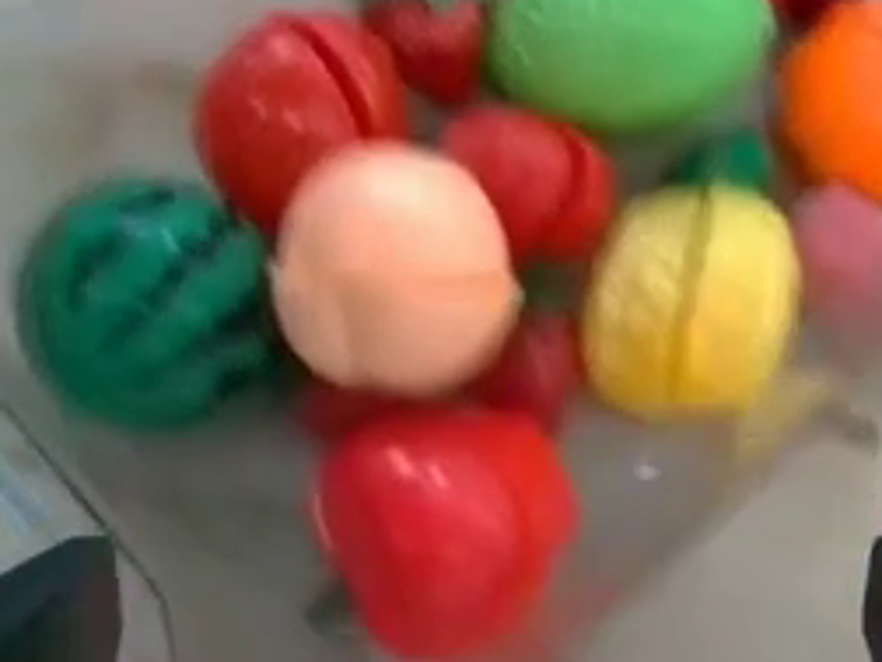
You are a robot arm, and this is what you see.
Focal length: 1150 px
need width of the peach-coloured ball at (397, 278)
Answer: About 0.050 m, judging by the image.
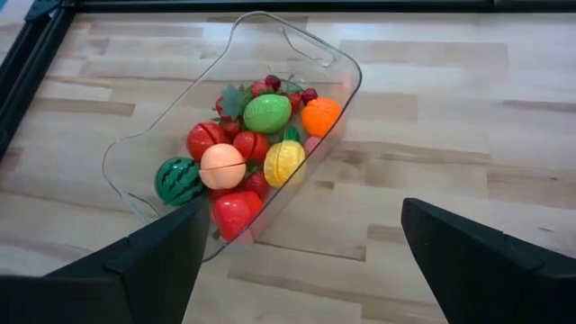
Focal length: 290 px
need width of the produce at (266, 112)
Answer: About 0.059 m, judging by the image.
